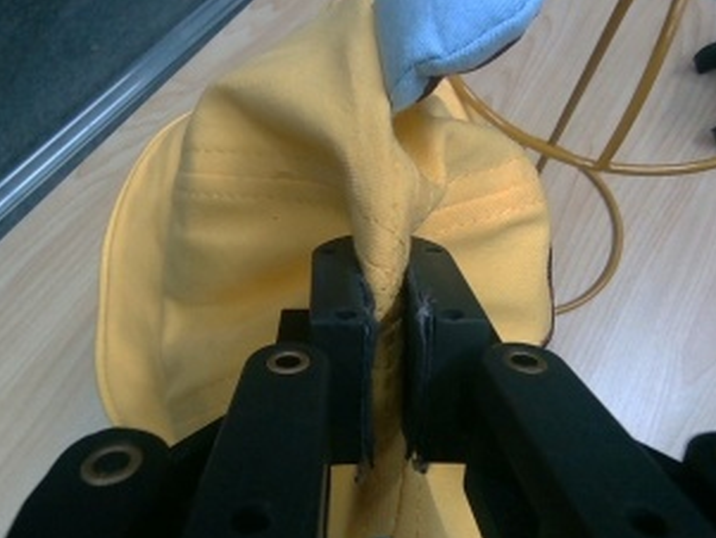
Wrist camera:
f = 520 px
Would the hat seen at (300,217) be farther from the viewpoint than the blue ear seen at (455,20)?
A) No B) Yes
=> B) Yes
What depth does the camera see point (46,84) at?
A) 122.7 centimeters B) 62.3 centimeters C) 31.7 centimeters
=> A) 122.7 centimeters
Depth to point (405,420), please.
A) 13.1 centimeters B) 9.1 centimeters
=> B) 9.1 centimeters
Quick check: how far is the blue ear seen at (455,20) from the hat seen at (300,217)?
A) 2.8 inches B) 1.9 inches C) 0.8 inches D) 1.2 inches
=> A) 2.8 inches
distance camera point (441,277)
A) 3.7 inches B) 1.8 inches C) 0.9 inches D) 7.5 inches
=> A) 3.7 inches
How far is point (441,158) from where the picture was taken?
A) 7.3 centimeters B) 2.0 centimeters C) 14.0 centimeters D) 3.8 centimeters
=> C) 14.0 centimeters
